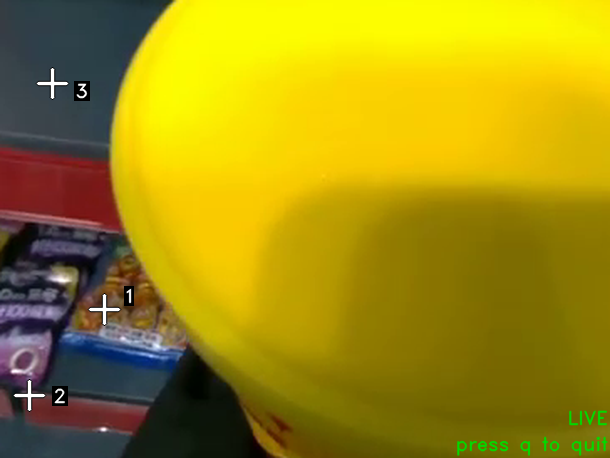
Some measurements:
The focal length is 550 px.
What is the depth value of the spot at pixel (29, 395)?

Approx. 65.8 cm

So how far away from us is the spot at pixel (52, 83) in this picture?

Approx. 34.0 cm

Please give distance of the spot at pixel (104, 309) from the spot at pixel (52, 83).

Approx. 39.7 cm

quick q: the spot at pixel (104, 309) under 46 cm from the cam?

No

